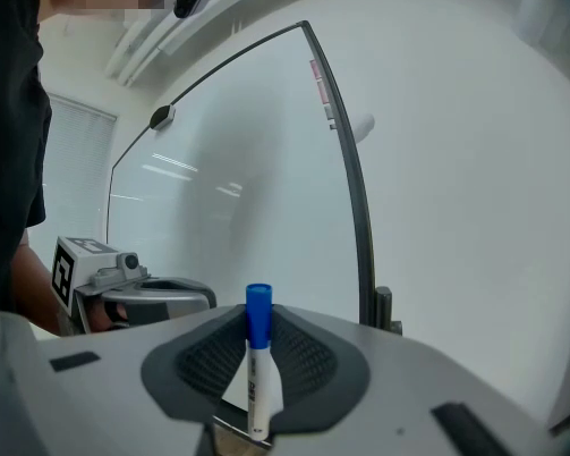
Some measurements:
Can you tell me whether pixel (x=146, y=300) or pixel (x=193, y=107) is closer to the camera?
pixel (x=146, y=300)
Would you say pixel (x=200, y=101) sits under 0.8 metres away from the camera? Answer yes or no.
yes
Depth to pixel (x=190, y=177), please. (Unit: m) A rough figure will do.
0.37 metres
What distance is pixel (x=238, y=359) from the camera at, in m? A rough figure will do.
0.09 metres
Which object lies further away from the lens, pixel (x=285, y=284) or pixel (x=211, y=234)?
pixel (x=211, y=234)
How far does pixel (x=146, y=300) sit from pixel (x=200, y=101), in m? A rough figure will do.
0.52 metres
